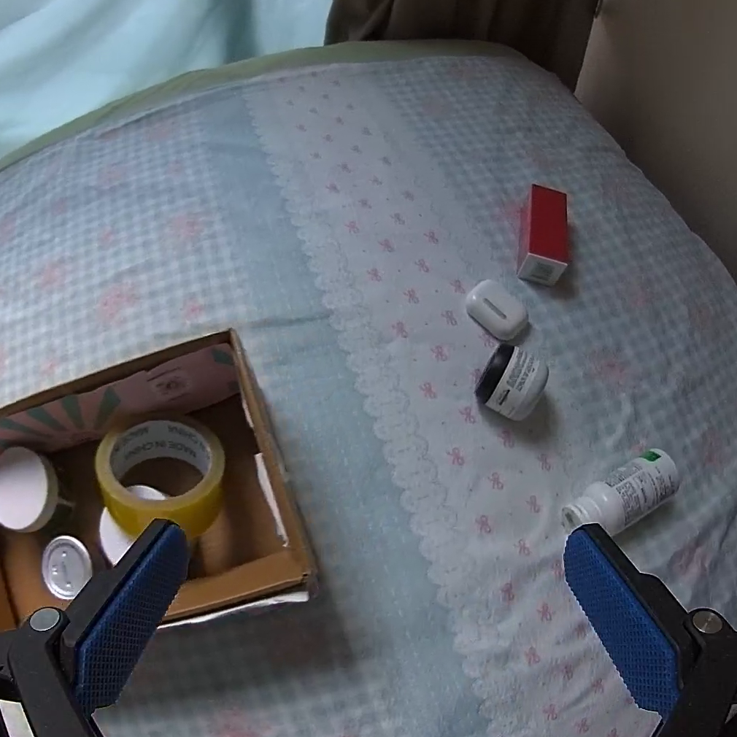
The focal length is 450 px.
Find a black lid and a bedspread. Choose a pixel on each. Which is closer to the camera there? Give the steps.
Black lid: at (501, 357), depth ≈ 35.1 cm
Bedspread: at (433, 719), depth ≈ 28.5 cm
Compare the depths: 28.5 < 35.1
Answer: bedspread
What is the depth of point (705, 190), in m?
0.56
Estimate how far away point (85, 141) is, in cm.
46.2
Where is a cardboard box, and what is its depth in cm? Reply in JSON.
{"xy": [542, 259], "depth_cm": 40.0}
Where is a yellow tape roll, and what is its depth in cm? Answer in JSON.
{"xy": [185, 440], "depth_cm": 32.8}
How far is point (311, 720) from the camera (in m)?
0.28
